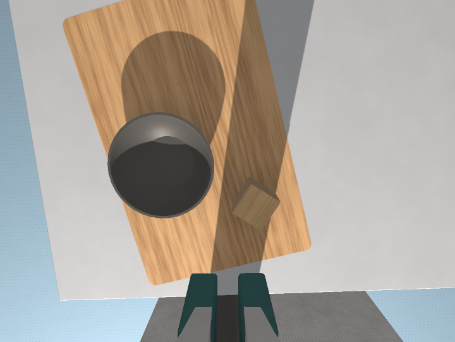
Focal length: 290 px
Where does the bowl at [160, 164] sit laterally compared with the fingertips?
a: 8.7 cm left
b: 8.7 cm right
a
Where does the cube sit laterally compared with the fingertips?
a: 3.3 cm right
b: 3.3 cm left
a
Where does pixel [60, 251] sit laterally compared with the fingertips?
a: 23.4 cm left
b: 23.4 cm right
a
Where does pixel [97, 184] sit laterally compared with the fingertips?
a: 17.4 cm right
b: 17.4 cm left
b
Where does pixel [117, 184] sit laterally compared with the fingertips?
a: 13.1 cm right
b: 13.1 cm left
b
